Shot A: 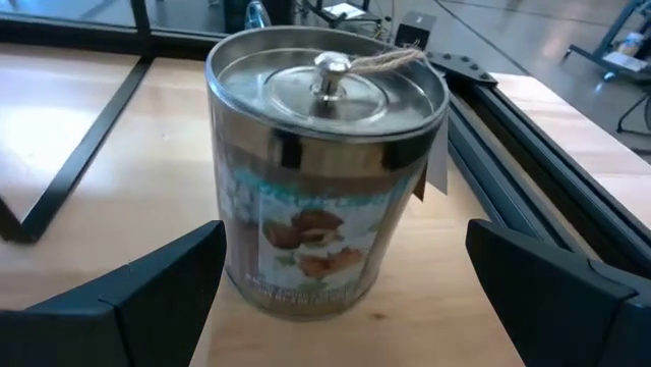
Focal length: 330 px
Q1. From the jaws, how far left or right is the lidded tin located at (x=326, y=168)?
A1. Around 10mm to the left.

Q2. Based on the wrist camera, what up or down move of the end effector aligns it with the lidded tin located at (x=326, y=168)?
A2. 29mm up in the wrist view.

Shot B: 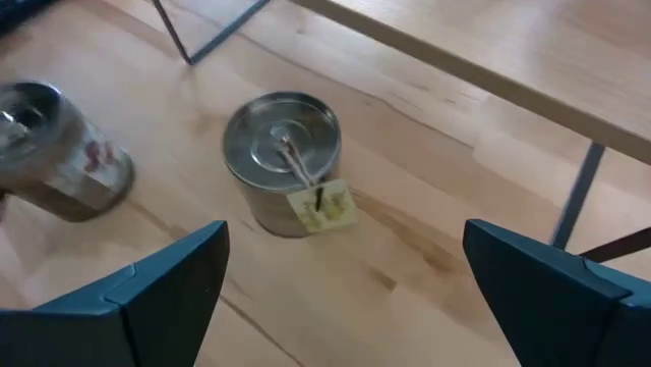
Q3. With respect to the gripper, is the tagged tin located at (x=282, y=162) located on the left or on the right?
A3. Left, I think.

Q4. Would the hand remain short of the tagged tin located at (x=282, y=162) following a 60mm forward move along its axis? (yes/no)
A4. yes

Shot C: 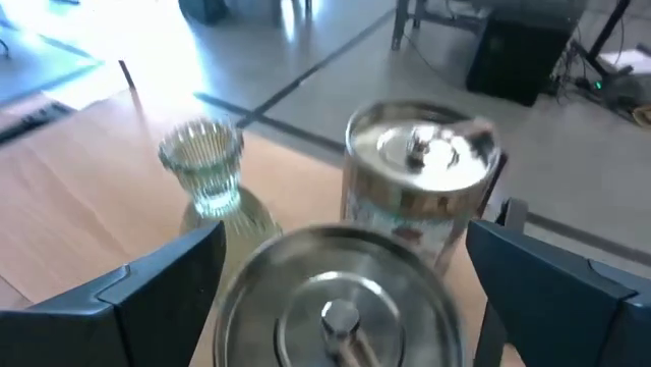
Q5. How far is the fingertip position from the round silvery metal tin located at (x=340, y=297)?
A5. I'd put it at 19mm.

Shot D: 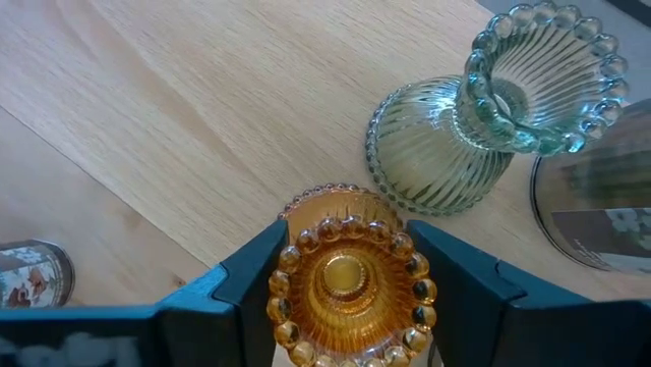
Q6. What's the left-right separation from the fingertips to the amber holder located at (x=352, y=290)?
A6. Roughly 4mm to the left.

